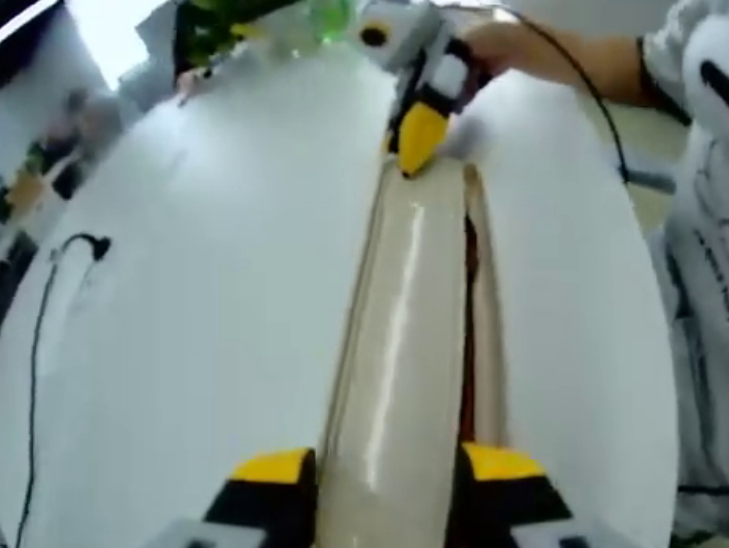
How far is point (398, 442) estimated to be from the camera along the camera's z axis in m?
0.12

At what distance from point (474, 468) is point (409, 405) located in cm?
4.7

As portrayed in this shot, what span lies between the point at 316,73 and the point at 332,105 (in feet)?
0.59

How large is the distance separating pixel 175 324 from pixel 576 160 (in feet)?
1.19

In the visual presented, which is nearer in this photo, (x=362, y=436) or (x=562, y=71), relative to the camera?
(x=362, y=436)

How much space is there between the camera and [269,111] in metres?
0.44

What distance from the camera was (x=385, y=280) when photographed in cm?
16.4

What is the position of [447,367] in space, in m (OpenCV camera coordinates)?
(0.035, 0.040, 0.134)

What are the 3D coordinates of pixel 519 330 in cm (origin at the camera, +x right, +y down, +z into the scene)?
(8.5, 3.0, 16.5)

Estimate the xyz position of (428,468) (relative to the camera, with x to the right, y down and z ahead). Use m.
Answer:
(0.024, 0.076, 0.113)

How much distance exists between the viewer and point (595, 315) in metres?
0.16

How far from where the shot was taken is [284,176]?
0.31 metres

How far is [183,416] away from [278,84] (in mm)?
558

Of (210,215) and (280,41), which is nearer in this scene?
(210,215)

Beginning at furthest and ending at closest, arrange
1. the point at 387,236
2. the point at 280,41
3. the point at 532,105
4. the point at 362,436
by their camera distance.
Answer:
the point at 280,41
the point at 532,105
the point at 387,236
the point at 362,436

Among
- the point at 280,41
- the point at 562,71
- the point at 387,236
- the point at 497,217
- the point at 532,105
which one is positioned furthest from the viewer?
the point at 280,41

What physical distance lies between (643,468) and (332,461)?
0.16 meters

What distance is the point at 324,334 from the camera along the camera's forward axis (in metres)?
0.20

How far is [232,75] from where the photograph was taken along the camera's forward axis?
0.73 m

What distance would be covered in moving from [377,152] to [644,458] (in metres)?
0.31

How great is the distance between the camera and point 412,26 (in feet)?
0.69

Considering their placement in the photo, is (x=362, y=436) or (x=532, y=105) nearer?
(x=362, y=436)

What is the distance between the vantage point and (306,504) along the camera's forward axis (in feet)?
0.26
